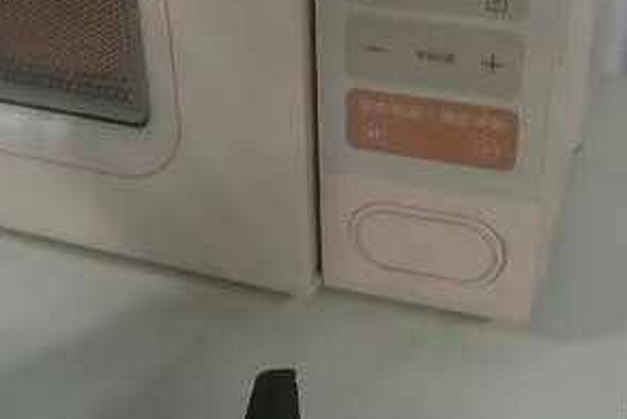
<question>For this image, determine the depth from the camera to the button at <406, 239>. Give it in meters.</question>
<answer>about 0.306 m</answer>
